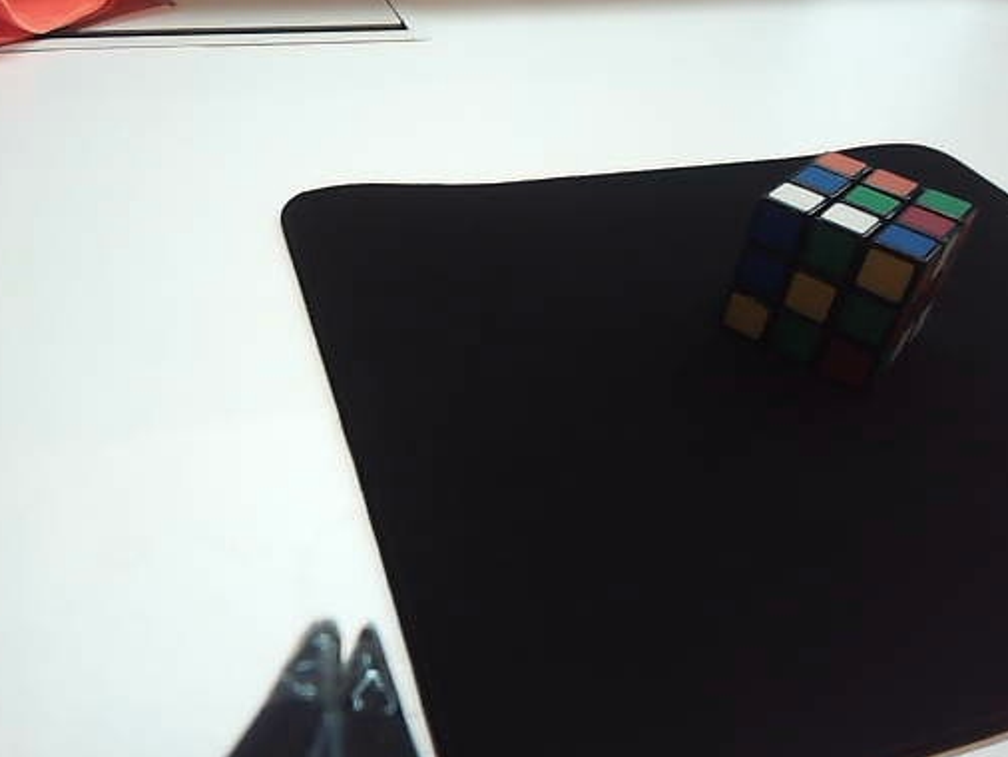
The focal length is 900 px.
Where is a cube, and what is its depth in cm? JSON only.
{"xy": [851, 246], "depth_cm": 30.7}
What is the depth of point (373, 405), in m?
0.305
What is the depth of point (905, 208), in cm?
32.0
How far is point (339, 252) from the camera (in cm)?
37.9
